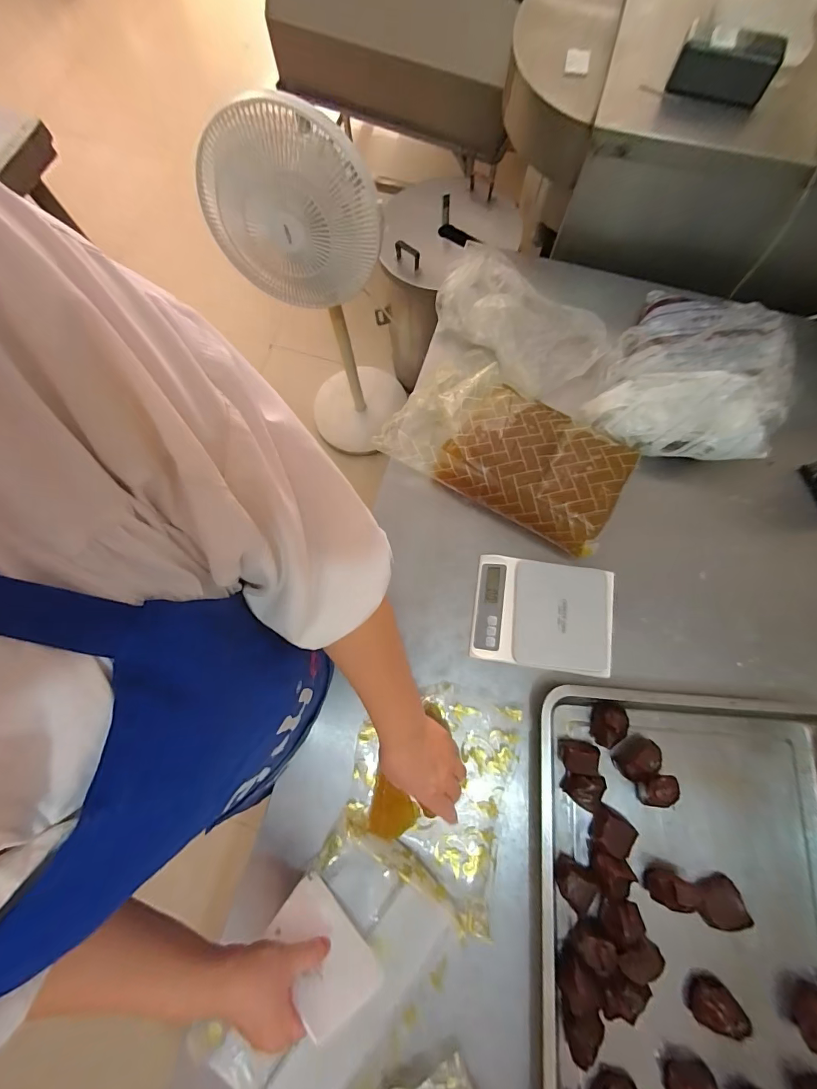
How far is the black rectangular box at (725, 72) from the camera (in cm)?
56.7
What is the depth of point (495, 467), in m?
0.573
